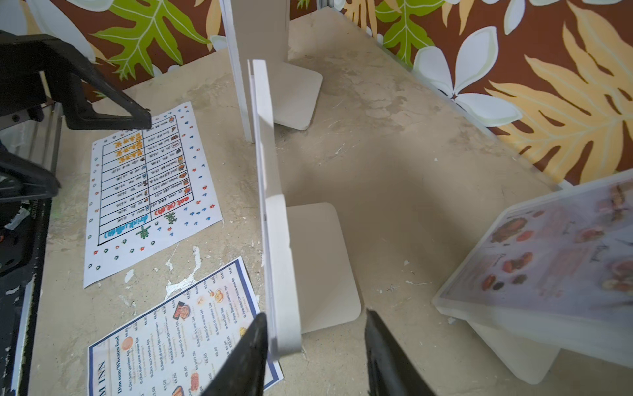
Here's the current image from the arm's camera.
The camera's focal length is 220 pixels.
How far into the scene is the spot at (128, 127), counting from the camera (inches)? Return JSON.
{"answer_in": 8.0}
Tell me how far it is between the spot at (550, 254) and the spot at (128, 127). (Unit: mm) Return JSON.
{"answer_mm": 379}
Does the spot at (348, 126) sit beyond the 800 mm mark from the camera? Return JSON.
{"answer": false}
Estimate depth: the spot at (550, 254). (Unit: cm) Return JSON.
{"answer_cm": 18.1}
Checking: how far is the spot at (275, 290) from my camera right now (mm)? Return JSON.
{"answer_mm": 73}
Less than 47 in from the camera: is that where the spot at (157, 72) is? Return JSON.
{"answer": true}
